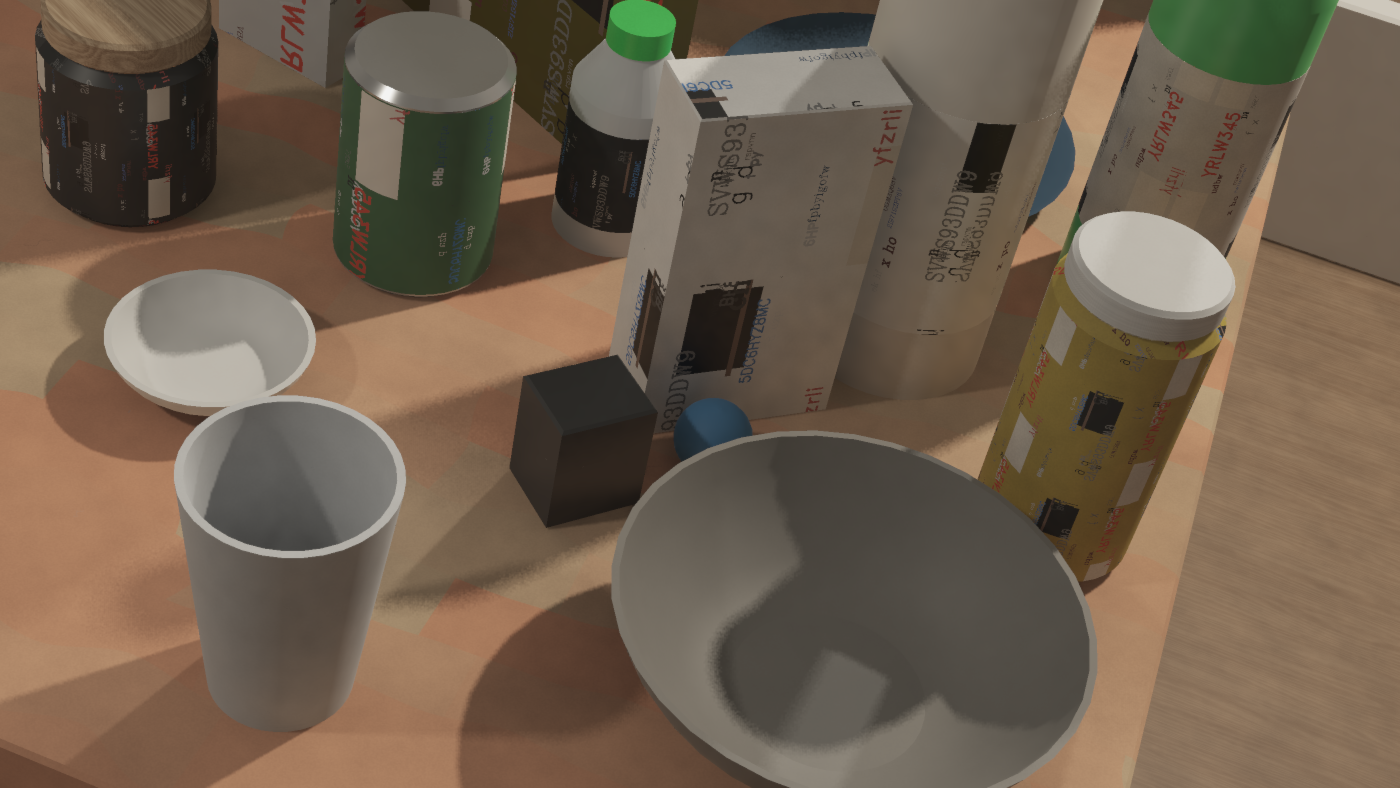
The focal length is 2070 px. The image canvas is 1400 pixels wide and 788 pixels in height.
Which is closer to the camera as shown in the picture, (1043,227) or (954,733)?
(954,733)

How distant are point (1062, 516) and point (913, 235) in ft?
0.45

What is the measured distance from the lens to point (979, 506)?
0.83 meters

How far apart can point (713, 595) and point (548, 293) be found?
0.20m

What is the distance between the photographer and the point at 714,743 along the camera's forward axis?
2.336 feet

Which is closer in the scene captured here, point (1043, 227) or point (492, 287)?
point (492, 287)

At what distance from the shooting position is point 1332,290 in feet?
7.24

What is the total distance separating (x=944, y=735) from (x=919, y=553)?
8.1 cm

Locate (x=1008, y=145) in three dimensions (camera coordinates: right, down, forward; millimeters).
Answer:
(127, -102, 853)

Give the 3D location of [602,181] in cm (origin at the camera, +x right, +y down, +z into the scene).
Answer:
(-4.5, -9.8, 95.7)

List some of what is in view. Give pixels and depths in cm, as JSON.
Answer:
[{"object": "can", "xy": [421, 152], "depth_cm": 88.1}, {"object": "box", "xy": [756, 227], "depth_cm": 83.6}]

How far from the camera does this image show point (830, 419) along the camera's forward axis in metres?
0.93

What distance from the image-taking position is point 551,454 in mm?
826

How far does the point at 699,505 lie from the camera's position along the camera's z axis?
82.0cm

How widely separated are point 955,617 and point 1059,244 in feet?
0.95

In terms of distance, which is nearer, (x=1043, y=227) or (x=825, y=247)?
(x=825, y=247)

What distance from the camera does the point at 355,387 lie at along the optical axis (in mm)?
891

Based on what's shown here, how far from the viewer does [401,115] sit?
2.853ft
